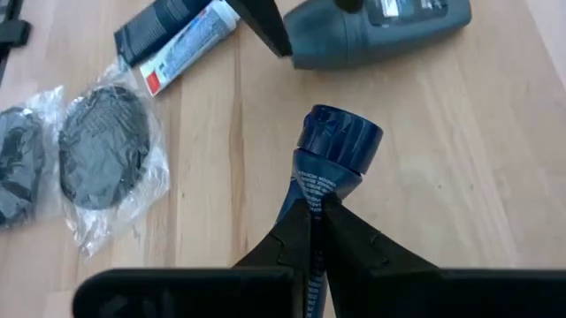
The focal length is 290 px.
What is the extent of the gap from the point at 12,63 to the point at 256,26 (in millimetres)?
310

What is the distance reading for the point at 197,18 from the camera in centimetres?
20.7

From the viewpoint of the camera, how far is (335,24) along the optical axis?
0.15 m

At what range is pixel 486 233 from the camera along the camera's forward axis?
14.4 centimetres

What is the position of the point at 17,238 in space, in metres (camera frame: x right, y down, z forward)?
(-0.196, 0.057, 0.207)

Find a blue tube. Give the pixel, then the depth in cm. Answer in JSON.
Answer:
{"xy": [329, 159], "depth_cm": 9.9}

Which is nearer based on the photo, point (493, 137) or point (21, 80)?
point (493, 137)

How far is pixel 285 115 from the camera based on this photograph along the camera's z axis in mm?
189

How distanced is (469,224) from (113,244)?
0.21 meters

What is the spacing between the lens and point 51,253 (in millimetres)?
197

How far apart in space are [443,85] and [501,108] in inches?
1.31

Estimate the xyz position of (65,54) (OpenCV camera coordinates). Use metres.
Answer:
(-0.199, -0.096, 0.255)

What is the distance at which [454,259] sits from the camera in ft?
0.47

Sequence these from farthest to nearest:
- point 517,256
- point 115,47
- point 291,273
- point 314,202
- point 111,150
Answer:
1. point 115,47
2. point 111,150
3. point 517,256
4. point 314,202
5. point 291,273

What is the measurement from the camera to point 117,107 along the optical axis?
0.681 ft

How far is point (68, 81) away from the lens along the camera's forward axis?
0.797 feet

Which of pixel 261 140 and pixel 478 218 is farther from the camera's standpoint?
pixel 261 140

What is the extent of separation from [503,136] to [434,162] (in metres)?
0.04
